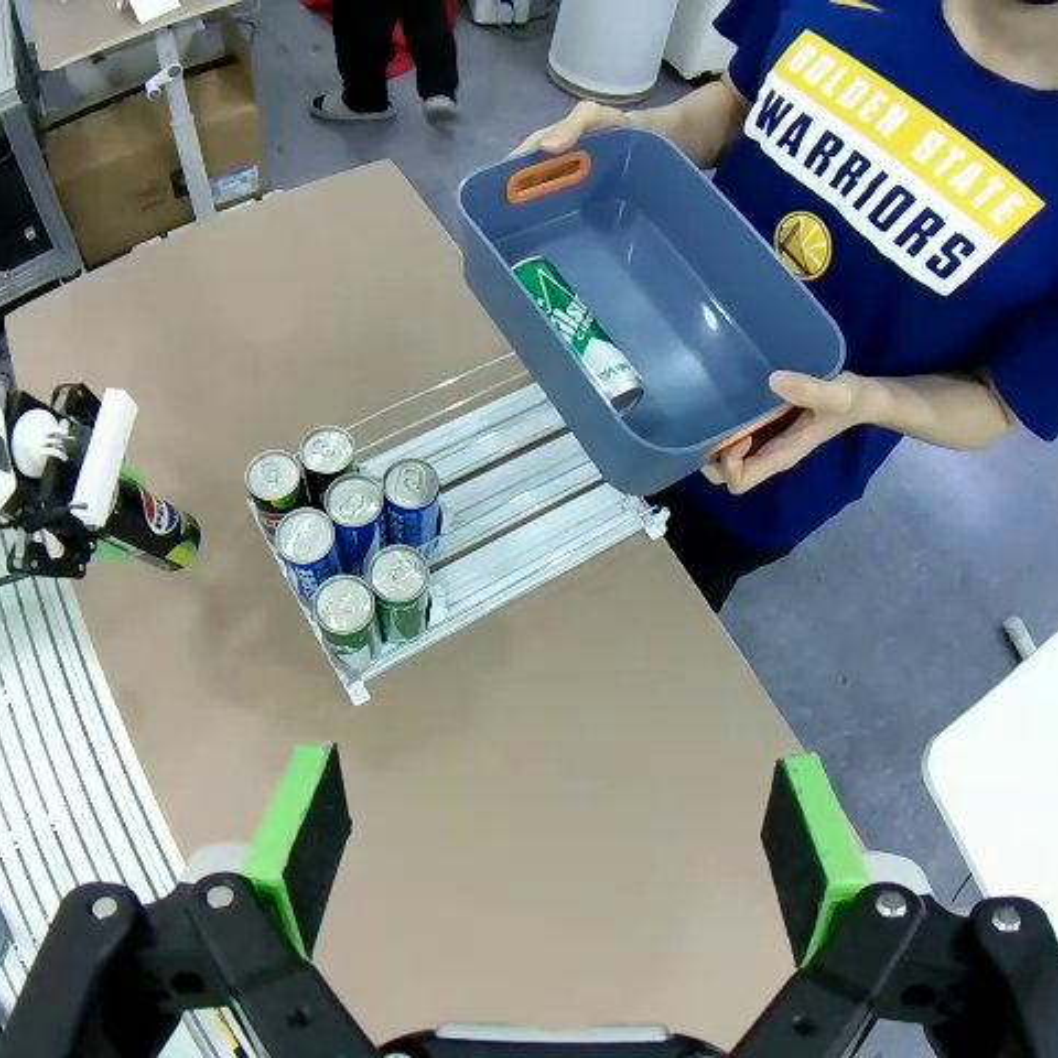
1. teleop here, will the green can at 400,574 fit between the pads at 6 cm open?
yep
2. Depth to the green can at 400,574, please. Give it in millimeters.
The depth is 658 mm.
